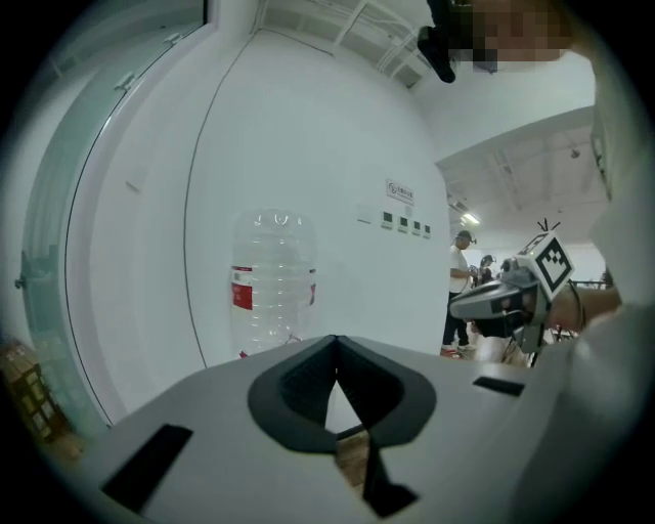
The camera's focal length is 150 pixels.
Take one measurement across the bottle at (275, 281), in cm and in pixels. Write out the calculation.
Physical size: about 21.6 cm
Edge pixels: (230, 281), (313, 281)
Apparent size = 313 - 230 = 83 px
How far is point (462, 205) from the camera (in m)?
3.271
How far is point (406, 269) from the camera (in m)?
0.898
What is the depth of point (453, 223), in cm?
418.7
